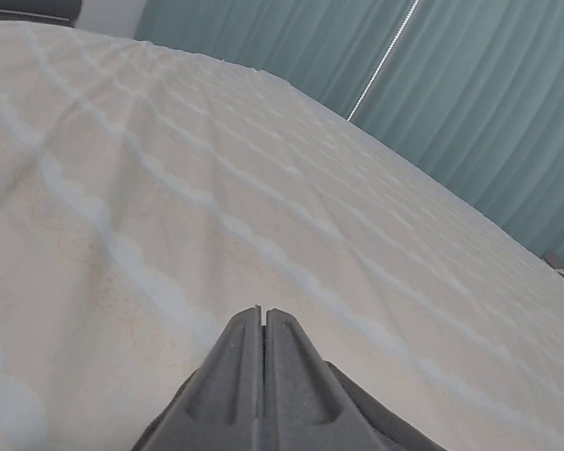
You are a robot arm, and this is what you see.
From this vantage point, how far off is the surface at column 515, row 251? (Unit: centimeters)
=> 73.9 centimeters
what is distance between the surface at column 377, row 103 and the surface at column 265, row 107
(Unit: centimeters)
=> 93.0 centimeters
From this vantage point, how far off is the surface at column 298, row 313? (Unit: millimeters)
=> 162 millimeters
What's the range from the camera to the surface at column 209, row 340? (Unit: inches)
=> 4.7 inches
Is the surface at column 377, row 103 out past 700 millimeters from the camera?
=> Yes
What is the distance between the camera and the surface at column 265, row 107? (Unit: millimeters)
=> 514 millimeters
